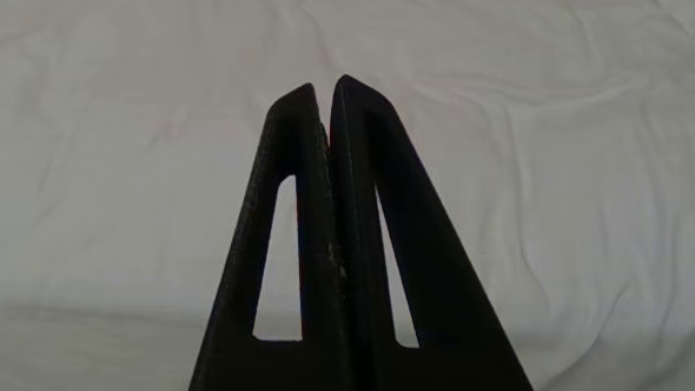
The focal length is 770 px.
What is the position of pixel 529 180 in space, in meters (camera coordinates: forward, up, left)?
(0.486, 0.010, -0.110)

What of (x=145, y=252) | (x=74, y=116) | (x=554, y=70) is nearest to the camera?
(x=145, y=252)

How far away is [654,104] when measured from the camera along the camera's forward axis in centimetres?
53.4

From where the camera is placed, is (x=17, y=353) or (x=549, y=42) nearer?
(x=17, y=353)

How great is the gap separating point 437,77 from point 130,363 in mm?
282

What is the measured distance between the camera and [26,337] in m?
0.443

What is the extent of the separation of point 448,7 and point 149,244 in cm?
30.9

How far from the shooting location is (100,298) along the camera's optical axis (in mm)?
428

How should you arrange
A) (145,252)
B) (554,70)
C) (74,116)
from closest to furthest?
(145,252)
(74,116)
(554,70)

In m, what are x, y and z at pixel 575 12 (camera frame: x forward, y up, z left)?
(0.603, 0.143, -0.174)

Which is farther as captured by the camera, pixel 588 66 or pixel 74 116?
pixel 588 66

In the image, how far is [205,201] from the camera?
45.6 cm

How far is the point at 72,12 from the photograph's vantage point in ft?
1.867

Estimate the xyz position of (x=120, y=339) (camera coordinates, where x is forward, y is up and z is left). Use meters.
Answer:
(0.446, -0.086, 0.136)

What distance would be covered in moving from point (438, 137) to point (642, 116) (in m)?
0.139

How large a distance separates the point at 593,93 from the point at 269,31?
23.4 cm

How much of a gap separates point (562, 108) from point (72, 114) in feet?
1.082

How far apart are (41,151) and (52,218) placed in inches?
2.13

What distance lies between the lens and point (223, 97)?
51.4 cm

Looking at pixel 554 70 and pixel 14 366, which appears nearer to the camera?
pixel 14 366

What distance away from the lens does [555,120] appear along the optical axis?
51.9 centimetres

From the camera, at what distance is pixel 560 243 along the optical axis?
18.18 inches

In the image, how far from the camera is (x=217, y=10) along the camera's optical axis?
0.583 meters
